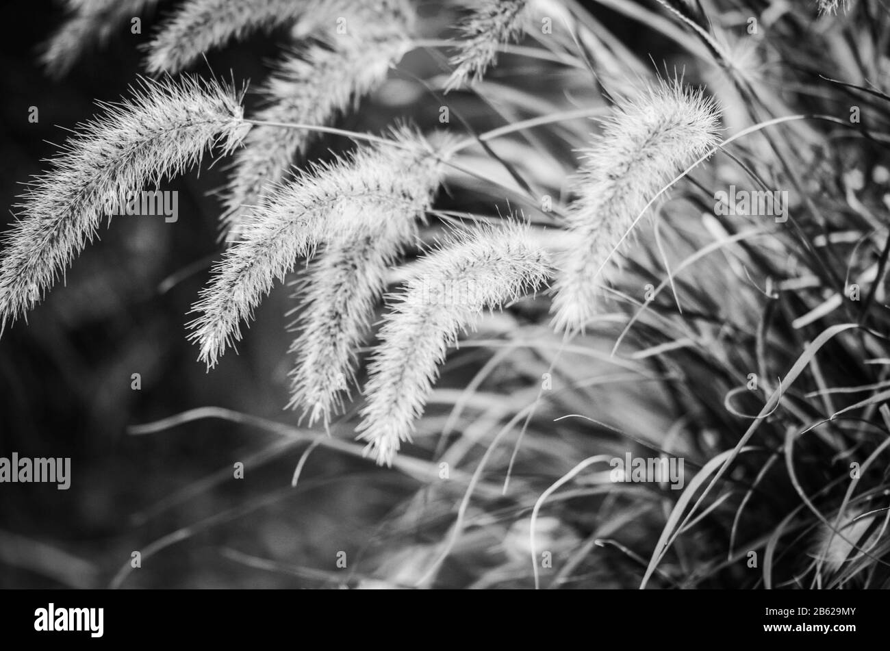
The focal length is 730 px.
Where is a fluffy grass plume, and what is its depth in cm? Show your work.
Location: (356, 285)
Edges: (297, 406), (430, 136)
Size in the image = √((430 - 297)² + (406 - 136)²) = 301 px
Real size ≈ 10.8 cm
Depth = focal length × real size / size in the image = 730 × 10.8 / 301 = 26.2 cm
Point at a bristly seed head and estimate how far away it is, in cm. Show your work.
Location: (626, 187)
Edges: (554, 326), (682, 88)
Size in the image = √((682 - 554)² + (326 - 88)²) = 270 px
Real size ≈ 8.8 cm
Depth = focal length × real size / size in the image = 730 × 8.8 / 270 = 23.8 cm
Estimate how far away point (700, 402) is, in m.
0.29
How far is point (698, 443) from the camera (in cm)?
30.8
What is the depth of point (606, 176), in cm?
23.5
